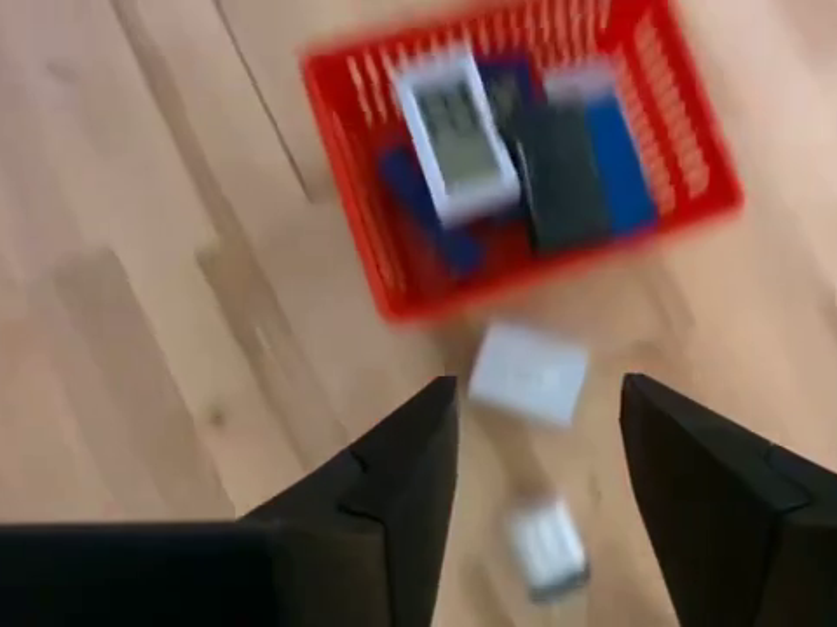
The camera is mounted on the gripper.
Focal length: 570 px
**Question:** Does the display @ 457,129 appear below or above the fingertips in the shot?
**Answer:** above

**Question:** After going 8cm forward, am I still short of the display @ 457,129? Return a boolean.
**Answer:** true

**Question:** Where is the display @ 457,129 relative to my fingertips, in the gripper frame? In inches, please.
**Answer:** 1.1in left, 1.7in up and 5.8in forward

